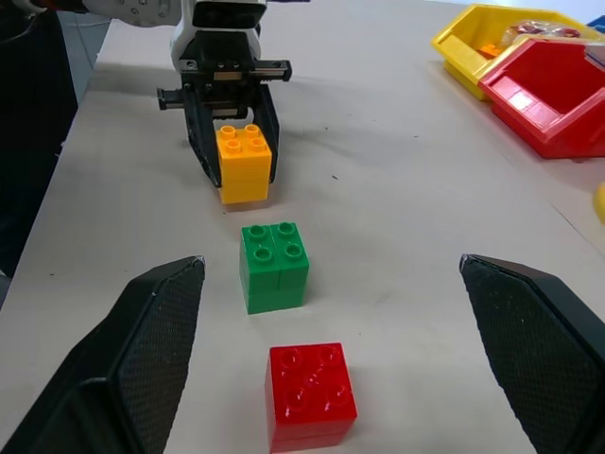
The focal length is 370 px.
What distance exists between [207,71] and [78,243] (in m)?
0.13

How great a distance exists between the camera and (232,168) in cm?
22.8

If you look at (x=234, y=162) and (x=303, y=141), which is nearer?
(x=234, y=162)

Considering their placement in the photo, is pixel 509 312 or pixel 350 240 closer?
pixel 509 312

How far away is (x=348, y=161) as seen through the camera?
0.31 m

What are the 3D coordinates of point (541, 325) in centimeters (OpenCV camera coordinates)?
(4.6, 1.8, 7.0)

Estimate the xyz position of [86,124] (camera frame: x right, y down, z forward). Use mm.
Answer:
(-170, -83, 300)

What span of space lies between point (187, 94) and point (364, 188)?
0.14m

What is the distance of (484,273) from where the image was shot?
9.0 centimetres

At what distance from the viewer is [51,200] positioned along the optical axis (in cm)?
23.8

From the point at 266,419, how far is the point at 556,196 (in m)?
0.31

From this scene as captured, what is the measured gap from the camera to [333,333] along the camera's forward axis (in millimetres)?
199

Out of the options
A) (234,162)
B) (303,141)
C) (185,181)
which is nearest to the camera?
(234,162)

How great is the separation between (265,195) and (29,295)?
142mm

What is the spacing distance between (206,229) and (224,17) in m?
0.14

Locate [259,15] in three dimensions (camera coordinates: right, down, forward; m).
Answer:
(-0.025, -0.139, 0.245)

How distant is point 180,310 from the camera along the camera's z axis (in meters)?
0.08

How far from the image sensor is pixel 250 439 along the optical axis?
0.519 ft

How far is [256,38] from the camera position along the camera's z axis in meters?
0.27

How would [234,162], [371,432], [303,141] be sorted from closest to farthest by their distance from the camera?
[371,432] → [234,162] → [303,141]

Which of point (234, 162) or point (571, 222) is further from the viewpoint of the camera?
point (571, 222)

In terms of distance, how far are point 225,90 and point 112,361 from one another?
23.7 cm

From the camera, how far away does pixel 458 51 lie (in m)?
0.46
